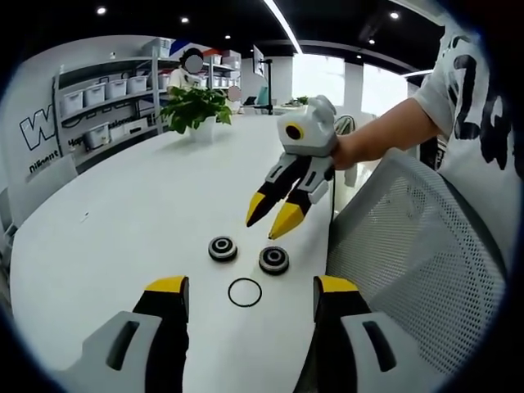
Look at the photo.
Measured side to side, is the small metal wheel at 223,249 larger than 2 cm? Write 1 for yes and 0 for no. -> 1
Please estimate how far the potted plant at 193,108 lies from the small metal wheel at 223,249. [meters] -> roughly 0.705 m
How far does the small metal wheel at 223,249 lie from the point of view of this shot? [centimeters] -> roughly 23.8 cm
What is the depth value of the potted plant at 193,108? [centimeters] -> roughly 67.5 cm
